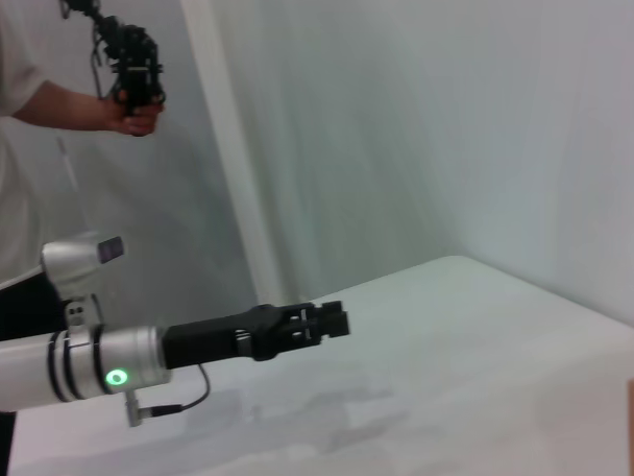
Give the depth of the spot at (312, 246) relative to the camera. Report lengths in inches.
49.4 inches

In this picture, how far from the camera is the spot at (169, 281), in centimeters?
147.4 centimeters

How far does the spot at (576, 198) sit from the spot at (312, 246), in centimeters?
68.6 centimeters

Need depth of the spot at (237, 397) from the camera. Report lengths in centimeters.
62.5 centimeters

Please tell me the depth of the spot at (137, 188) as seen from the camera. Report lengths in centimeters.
139.9 centimeters

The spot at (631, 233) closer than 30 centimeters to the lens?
nope

